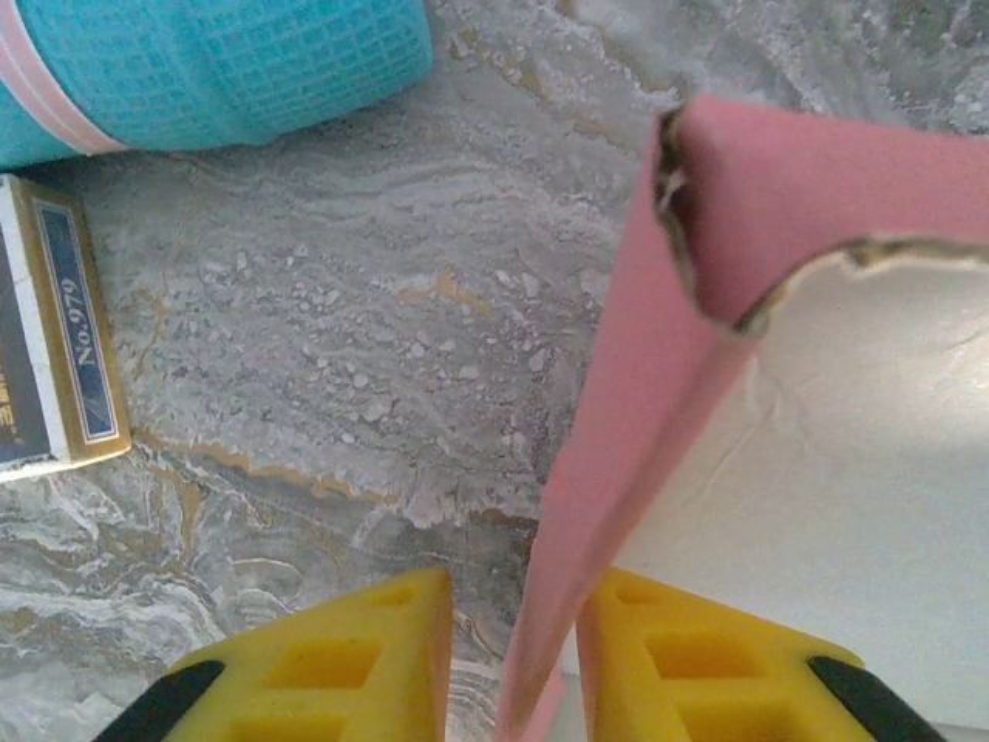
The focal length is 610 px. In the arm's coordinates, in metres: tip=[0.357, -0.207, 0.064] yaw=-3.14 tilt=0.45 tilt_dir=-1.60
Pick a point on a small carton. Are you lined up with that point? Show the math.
Small carton: pixel (64, 418)
Where the gripper would land: (507, 526)
Gap right in the picture ≈ -0.089 m
Gap up in the picture ≈ 0.026 m
Picture right, in the arm's axes = (cos(yaw), sin(yaw)) = (cos(-3.14), sin(-3.14)) = (-1.000, -0.002)
Picture up, in the arm's axes = (-sin(yaw), cos(yaw)) = (0.002, -1.000)
Move = gap right × picture right + gap up × picture up = -0.089 × (-1.000, -0.002) + 0.026 × (0.002, -1.000) = (0.089, -0.026) m
Goal = tip + move = (0.357, -0.207) + (0.089, -0.026) = (0.446, -0.233) m
Distance to move = √(0.089² + (-0.026)²) = 0.093 m
Lined up (within 0.02 m)? 0.093 ≥ 0.02, so no
